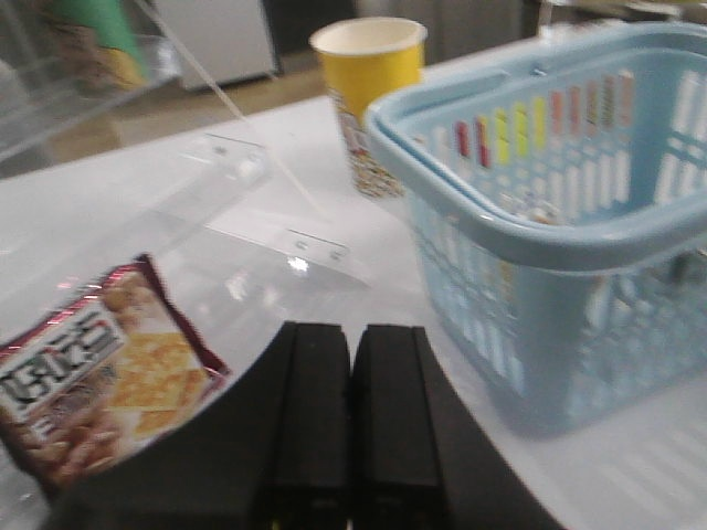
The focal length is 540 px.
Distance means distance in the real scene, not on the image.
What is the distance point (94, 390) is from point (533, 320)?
0.281 meters

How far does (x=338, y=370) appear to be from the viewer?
9.5 cm

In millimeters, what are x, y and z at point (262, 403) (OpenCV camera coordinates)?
(-14, 25, 82)

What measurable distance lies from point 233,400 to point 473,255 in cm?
27.4

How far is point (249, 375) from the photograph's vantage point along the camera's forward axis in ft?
0.295

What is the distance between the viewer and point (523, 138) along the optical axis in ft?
1.516

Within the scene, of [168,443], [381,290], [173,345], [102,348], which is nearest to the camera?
[168,443]

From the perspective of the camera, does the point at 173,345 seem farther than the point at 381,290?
No

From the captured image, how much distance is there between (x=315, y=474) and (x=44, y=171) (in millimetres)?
929

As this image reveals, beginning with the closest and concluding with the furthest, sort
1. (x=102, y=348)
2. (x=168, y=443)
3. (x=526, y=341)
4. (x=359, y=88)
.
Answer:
(x=168, y=443) → (x=526, y=341) → (x=102, y=348) → (x=359, y=88)

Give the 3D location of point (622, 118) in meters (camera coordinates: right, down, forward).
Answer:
(0.243, -0.111, 0.496)

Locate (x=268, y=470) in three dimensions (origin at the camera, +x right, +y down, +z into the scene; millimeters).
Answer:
(-11, 30, 70)

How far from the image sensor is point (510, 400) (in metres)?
0.389

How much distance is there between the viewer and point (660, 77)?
1.567ft

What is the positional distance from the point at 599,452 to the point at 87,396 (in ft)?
1.107

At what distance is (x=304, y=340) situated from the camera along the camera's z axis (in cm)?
10.4

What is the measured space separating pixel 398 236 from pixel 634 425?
0.292 meters

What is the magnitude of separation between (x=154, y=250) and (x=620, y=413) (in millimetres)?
369

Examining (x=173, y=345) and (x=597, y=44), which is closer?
(x=173, y=345)

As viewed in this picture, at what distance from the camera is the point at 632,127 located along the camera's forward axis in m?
0.502

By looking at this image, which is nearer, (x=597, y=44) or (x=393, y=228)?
(x=597, y=44)

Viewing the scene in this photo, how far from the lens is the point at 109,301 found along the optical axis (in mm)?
368

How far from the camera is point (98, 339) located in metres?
0.361
